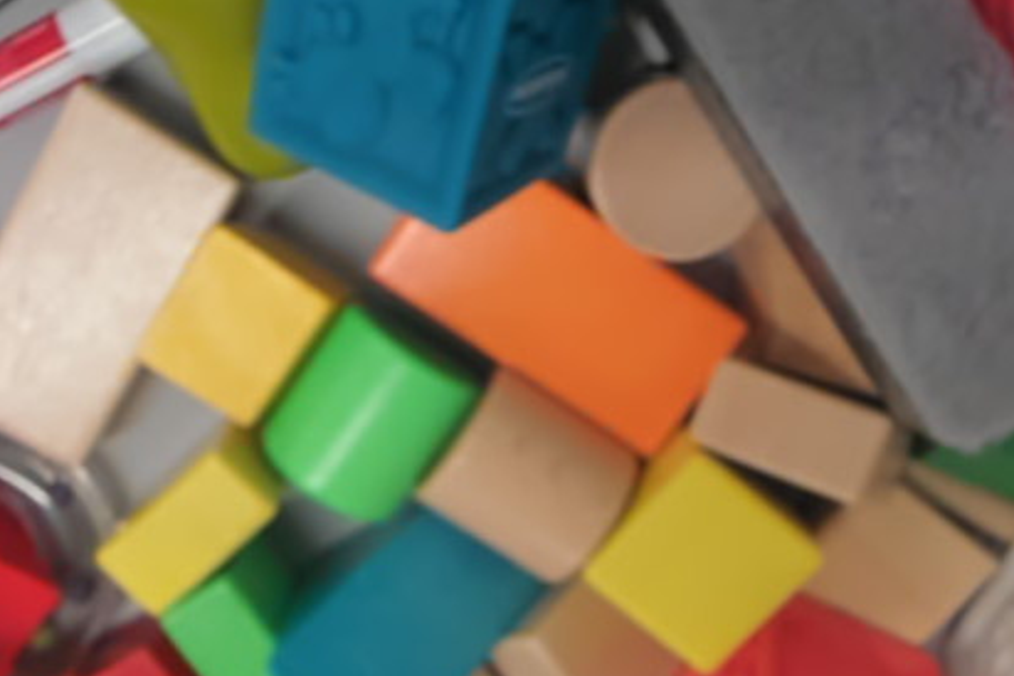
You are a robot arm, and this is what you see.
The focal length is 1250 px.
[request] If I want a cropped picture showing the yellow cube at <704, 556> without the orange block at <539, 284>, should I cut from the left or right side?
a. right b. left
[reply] b
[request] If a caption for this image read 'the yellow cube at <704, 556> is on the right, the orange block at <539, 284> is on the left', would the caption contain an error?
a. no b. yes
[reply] a
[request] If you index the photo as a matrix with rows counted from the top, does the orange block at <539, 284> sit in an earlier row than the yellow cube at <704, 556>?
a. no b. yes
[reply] b
